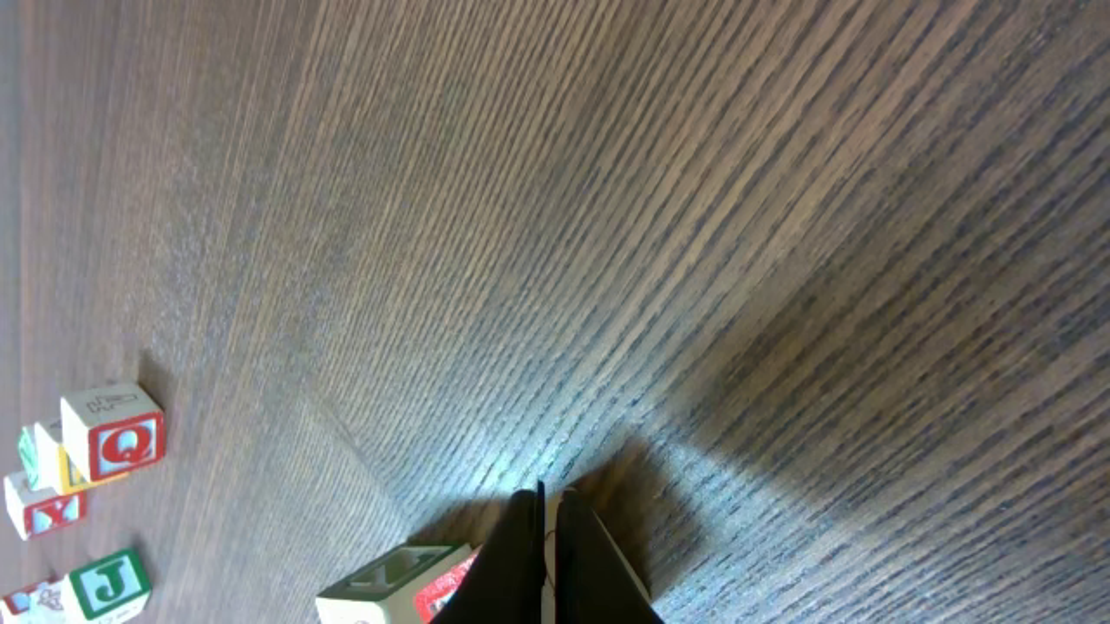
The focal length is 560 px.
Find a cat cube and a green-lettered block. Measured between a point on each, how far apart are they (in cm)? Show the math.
Cat cube: pixel (113, 422), depth: about 24.2 cm
Green-lettered block: pixel (106, 588), depth: about 29.8 cm
Gap in the image plane: about 11.1 cm
Depth gap = 29.8 - 24.2 = 5.6 cm
Distance = sqrt(gap in the image plane^2 + depth gap^2) = sqrt(11.1^2 + 5.6^2) = 12.4 cm
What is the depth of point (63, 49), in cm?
26.0
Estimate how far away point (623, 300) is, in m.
0.112
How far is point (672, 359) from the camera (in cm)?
10.8
